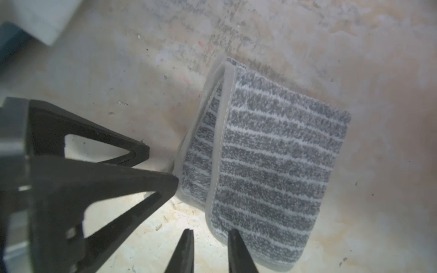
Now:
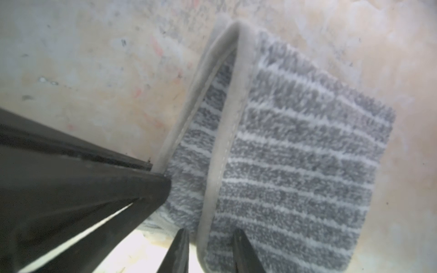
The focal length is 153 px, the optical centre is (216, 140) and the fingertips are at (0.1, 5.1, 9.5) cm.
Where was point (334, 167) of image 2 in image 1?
[299, 151]
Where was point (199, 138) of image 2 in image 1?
[206, 133]
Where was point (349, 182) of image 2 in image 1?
[311, 163]
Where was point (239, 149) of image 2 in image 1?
[229, 136]
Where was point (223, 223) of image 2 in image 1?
[223, 194]
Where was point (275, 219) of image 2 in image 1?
[261, 194]
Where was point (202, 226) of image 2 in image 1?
[209, 196]
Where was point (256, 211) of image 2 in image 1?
[247, 187]
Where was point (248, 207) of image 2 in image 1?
[241, 183]
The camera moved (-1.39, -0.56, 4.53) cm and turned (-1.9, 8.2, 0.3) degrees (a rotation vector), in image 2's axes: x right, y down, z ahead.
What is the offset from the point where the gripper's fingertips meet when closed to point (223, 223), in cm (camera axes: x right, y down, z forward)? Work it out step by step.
Same point in image 1: (223, 194)
Lens distortion: small
With the camera's turn undone = (223, 194) rotated by (1.9, -8.2, -0.3) degrees = (201, 189)
Disparity in y = 189 - 223 = -34 px
Pixels from centre = 189 - 140 = 49 px
Depth = (focal length * move down - pixels from centre * move ahead) / disparity = (153 * (-0.56) - 49 * 4.53) / (-34) = (-85.68 - 221.97) / (-34) = -307.65 / (-34) = 9.0 cm
Right of the camera: about 0.4 cm
Down from the camera: about 4.6 cm
Offset = (right, down, depth) - fingertips = (0.4, 4.6, 9.0) - (0.1, 5.1, 9.5) = (0.3, -0.5, -0.5) cm
Between the fingers? yes
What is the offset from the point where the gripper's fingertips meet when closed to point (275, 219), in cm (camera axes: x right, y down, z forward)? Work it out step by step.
Same point in image 1: (261, 194)
Lens distortion: small
With the camera's turn undone = (261, 194) rotated by (1.9, -8.2, -0.3) degrees = (238, 187)
Disparity in x = 238 - 275 = -37 px
Pixels from centre = 238 - 216 = 22 px
Depth = (focal length * move right - pixels from centre * move ahead) / disparity = (153 * (-1.39) - 22 * 4.53) / (-37) = (-212.67 - 99.66) / (-37) = -312.33 / (-37) = 8.4 cm
Right of the camera: about 3.3 cm
Down from the camera: about 4.1 cm
Offset = (right, down, depth) - fingertips = (3.3, 4.1, 8.4) - (0.1, 5.1, 9.5) = (3.2, -1.0, -1.1) cm
Between the fingers? maybe
